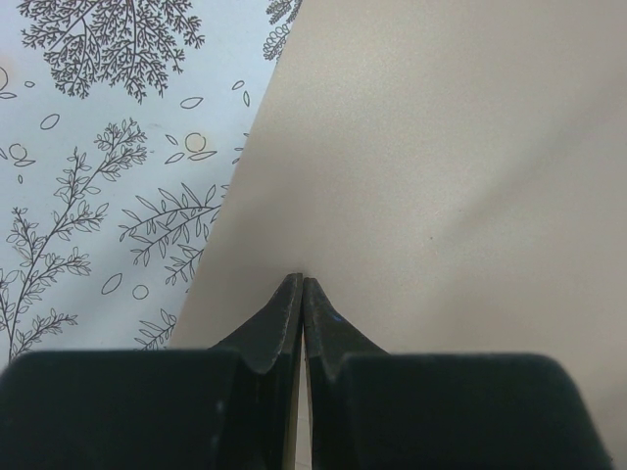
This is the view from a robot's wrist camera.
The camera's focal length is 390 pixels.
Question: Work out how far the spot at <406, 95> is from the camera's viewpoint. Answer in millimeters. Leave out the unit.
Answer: 140

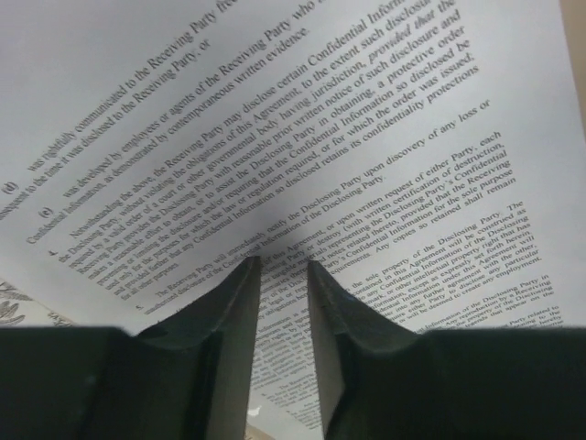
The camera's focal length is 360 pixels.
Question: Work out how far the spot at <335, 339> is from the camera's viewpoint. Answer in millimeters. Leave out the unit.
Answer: 70

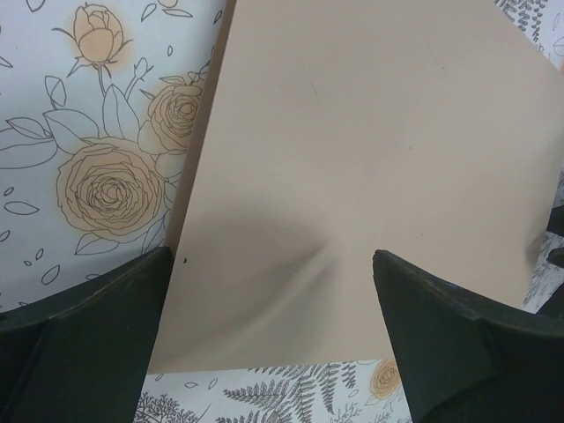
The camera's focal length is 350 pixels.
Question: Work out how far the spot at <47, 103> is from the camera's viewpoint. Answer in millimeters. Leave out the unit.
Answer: 119

